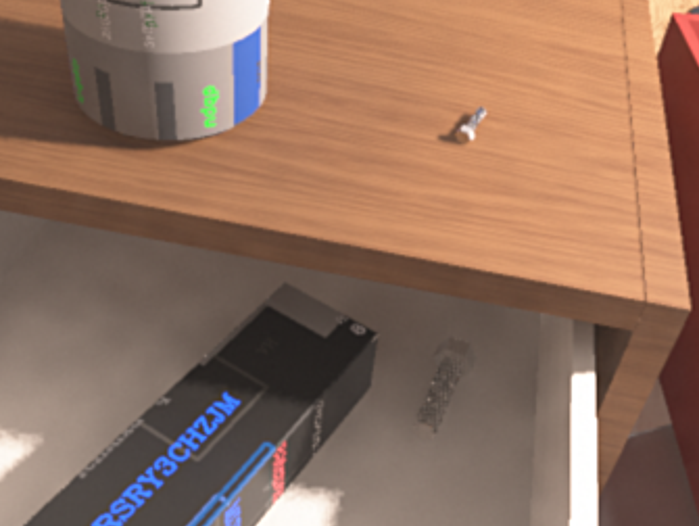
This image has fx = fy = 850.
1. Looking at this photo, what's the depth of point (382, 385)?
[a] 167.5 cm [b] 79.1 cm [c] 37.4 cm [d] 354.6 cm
c
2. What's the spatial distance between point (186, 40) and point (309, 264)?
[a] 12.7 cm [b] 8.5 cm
b
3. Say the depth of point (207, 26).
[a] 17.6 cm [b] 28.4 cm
b
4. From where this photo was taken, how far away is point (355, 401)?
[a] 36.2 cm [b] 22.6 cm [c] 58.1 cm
a
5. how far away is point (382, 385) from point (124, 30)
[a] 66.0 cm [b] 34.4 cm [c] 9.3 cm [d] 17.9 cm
d
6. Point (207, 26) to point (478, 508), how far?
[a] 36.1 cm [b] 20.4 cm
b
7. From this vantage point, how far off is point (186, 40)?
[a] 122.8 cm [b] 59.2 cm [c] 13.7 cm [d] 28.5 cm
d
